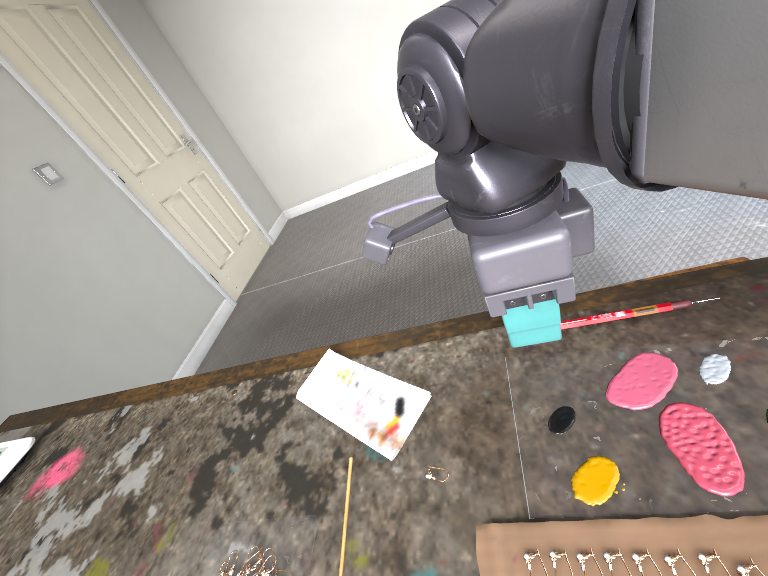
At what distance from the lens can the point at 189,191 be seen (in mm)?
2357

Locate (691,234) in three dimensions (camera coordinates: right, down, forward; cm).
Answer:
(121.6, -21.2, 130.3)

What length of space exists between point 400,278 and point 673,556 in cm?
172.1

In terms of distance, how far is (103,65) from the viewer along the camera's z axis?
78.62 inches

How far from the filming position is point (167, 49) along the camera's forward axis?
2510mm

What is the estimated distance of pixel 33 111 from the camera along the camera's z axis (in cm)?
159.2

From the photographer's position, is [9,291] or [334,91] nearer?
[9,291]

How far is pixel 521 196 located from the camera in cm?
18.2

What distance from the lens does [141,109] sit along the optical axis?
2166 millimetres

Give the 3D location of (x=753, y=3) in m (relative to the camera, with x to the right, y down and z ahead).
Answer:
(0.070, -0.054, 0.062)

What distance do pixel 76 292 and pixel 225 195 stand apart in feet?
4.53

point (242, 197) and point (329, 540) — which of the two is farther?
point (242, 197)

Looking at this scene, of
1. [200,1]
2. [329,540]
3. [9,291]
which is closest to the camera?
[329,540]

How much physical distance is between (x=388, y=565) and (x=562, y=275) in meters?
0.21

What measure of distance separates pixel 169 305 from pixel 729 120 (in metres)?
2.36

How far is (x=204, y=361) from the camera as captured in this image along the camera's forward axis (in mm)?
2068

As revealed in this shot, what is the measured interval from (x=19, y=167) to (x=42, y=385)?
98.2 centimetres

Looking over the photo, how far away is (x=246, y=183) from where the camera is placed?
298.7 cm

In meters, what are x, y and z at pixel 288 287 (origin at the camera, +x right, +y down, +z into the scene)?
(-0.679, -0.004, 2.342)

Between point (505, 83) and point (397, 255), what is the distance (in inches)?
77.12

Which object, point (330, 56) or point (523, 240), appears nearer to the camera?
point (523, 240)

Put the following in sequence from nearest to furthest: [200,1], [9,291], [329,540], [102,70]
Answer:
[329,540] → [9,291] → [102,70] → [200,1]

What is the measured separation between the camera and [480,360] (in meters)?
0.30
